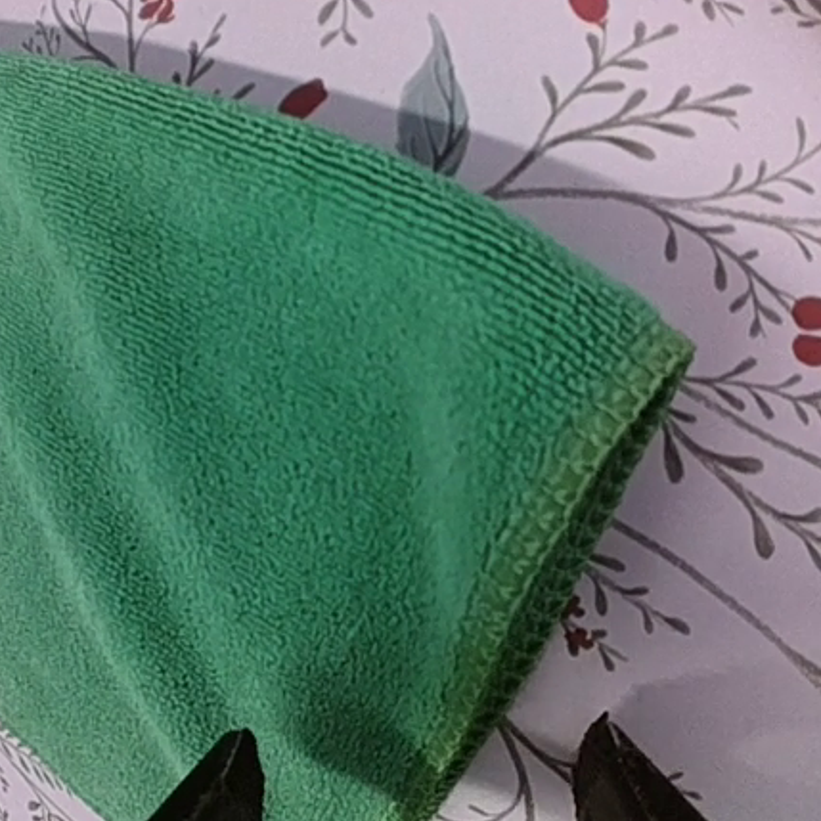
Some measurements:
sideways alignment to the green towel at [213, 425] (cm; count right as positive):
-3.2
fingers to the green towel at [213, 425] forward along the gripper's pointing direction (cm):
2.8
